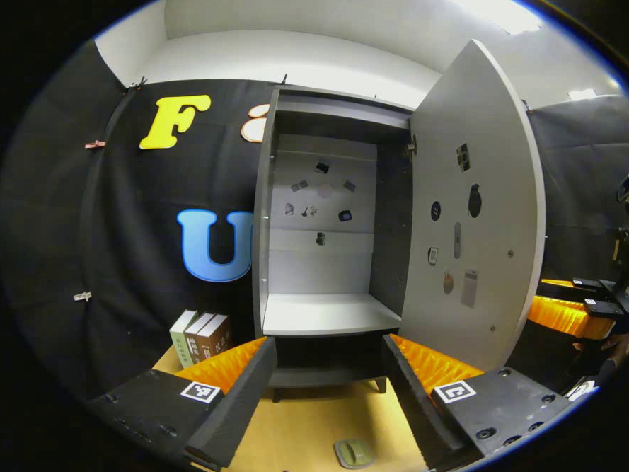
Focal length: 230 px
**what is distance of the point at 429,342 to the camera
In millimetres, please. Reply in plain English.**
Relative to the camera, the point at 429,342 sits at a depth of 378 mm.

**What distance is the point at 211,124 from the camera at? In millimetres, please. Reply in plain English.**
In camera coordinates, the point at 211,124 has a depth of 783 mm.

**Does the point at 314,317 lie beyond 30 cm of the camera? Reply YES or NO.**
YES

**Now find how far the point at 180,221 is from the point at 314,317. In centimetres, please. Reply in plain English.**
From the point at 314,317 to the point at 180,221 it is 63.7 cm.

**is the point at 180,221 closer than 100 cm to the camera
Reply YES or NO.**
YES

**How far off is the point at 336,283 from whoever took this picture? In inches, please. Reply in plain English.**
The distance between the lens and the point at 336,283 is 30.5 in.

